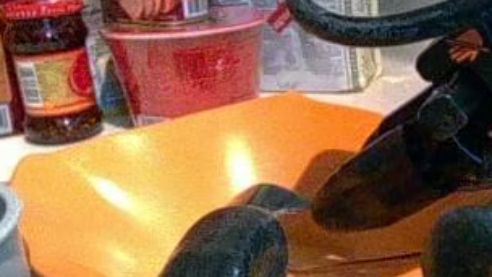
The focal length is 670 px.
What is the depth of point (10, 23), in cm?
49.1
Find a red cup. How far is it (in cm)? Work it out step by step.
Location: (193, 68)
Edge pixels: (119, 77), (260, 52)
Size in pixels = √((260 − 119)² + (77 − 52)²) = 143 px
Actual size ≈ 10.9 cm
Distance from the camera = focal length × actual size / size in pixels = 670 × 10.9 / 143 = 51.1 cm
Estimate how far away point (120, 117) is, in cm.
56.3
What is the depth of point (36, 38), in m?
0.49
